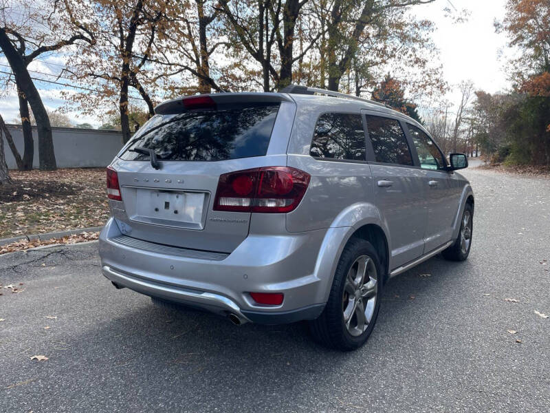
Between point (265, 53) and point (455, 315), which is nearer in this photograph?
point (455, 315)

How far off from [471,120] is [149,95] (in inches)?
1827

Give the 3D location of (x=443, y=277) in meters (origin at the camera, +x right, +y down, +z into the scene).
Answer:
(1.98, 0.84, 4.59)

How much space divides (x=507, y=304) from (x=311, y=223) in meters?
2.53

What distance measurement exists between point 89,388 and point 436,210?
139 inches

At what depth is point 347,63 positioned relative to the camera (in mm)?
13906

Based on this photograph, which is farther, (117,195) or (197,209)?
(117,195)

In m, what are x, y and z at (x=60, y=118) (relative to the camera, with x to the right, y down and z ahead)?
(-28.15, -11.52, 51.38)

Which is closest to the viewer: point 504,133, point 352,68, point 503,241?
point 503,241

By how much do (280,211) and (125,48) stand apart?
1397 cm

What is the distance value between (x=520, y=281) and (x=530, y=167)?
29083 millimetres

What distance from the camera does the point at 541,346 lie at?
291 centimetres

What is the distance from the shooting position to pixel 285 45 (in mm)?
13398

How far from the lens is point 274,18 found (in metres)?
12.1

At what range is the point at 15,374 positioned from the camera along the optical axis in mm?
2543

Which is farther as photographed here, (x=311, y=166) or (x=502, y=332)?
(x=502, y=332)

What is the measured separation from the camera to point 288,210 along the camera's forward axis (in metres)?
2.29

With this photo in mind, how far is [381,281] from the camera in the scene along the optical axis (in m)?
3.13

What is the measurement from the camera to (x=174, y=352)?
2820 mm

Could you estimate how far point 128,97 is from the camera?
17.7 m

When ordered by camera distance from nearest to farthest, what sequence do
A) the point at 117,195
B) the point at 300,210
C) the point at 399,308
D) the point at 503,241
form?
the point at 300,210
the point at 117,195
the point at 399,308
the point at 503,241

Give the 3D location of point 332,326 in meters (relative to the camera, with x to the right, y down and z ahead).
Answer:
(0.39, 0.81, 2.64)

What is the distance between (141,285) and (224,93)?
1.40 m
